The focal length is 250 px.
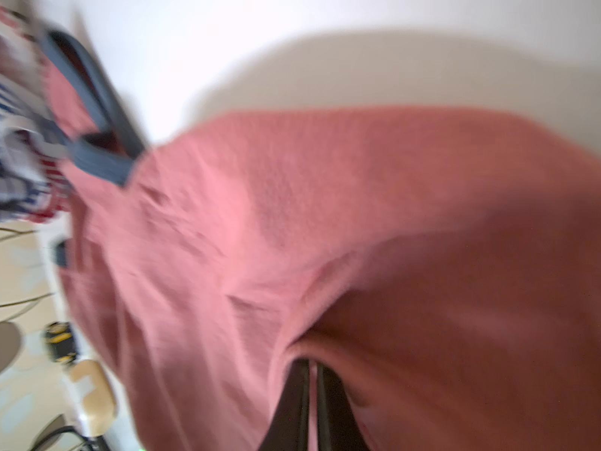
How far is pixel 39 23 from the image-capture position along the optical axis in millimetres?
231

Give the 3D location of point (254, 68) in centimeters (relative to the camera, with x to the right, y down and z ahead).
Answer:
(-1.6, -5.2, 8.8)

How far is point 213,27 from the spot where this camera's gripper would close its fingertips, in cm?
12.6

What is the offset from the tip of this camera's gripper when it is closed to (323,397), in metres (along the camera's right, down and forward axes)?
(0.003, -0.007, -0.030)

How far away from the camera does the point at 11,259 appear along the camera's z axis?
0.535 metres

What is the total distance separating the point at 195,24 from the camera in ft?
0.343

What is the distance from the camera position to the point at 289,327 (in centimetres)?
9.5

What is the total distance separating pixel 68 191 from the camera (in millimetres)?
271

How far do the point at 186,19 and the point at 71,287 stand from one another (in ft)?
1.150

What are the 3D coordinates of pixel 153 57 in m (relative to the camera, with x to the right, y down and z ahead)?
(-0.073, -0.079, 0.128)

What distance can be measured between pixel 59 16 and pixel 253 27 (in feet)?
0.727

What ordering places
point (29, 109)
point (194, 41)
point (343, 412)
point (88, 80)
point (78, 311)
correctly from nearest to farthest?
point (343, 412) → point (194, 41) → point (88, 80) → point (29, 109) → point (78, 311)

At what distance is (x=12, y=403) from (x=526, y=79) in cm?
96.7

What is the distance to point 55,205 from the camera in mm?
268

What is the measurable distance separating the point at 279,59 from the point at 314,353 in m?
0.088

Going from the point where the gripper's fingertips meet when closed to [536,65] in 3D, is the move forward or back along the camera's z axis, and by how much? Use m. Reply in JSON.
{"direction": "back", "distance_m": 0.045}

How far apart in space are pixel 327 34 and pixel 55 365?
0.912 m

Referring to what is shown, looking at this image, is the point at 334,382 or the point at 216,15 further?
the point at 216,15

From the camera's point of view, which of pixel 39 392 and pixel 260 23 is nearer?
pixel 260 23

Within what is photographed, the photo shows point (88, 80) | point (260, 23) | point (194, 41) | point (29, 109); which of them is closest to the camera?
point (260, 23)

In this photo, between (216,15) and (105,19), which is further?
(105,19)

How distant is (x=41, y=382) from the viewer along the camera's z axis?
0.633m

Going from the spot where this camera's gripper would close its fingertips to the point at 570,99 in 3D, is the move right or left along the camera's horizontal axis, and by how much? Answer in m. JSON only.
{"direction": "right", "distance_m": 0.052}

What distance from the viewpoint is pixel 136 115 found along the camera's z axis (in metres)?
0.150

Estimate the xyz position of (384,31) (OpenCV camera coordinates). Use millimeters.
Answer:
(22, -47, 63)

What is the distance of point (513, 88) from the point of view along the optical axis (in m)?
0.052
